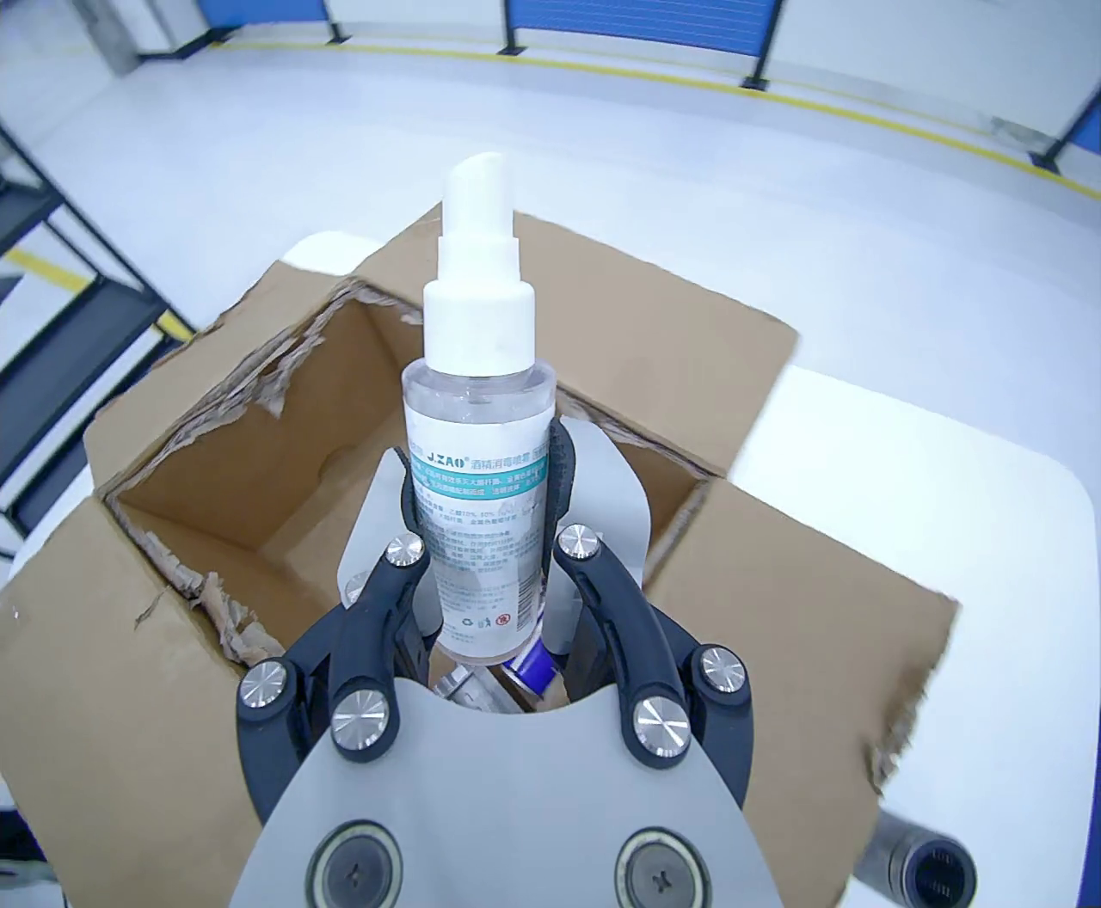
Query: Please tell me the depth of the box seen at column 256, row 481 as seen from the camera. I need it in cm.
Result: 35.0 cm.
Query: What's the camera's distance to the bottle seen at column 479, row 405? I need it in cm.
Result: 9.4 cm.
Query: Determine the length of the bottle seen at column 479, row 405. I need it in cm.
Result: 13.7 cm.
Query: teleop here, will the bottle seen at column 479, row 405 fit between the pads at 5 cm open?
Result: Yes.
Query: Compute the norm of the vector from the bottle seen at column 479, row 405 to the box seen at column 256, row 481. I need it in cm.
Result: 33.9 cm.
